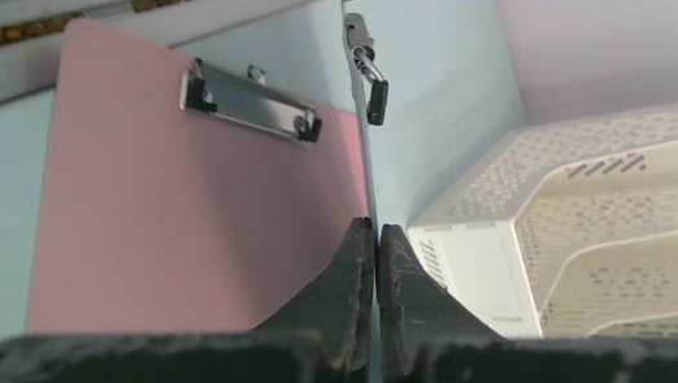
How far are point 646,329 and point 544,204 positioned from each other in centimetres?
16.3

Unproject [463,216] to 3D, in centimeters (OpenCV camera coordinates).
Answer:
(9.7, 1.9, 42.8)

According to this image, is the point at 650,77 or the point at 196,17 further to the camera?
the point at 650,77

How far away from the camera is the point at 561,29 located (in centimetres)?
62.2

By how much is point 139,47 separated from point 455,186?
0.312m

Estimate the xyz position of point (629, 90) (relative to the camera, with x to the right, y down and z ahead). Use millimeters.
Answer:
(334, -116, 610)

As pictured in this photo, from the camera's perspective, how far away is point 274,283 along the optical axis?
32.5 centimetres

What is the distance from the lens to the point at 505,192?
1.468 feet

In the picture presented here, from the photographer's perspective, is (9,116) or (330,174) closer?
(9,116)

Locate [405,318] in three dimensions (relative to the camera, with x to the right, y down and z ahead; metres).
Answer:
(0.010, 0.019, 0.083)

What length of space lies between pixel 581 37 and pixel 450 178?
10.39 inches

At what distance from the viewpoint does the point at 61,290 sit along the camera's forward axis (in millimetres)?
239

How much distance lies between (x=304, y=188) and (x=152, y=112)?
10.9 centimetres

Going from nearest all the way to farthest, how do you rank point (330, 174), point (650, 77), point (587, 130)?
point (330, 174) < point (587, 130) < point (650, 77)

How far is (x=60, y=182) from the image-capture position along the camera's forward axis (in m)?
0.239

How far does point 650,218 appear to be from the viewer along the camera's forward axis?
1.652 ft

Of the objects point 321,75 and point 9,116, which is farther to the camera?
point 321,75

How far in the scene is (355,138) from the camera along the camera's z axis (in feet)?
1.284

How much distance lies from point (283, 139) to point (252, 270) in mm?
79

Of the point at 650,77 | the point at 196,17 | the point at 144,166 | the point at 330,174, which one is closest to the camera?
the point at 144,166

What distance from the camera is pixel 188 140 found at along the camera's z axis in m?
0.285

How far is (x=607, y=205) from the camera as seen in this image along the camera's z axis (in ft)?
1.815

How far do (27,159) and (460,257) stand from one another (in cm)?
30.0
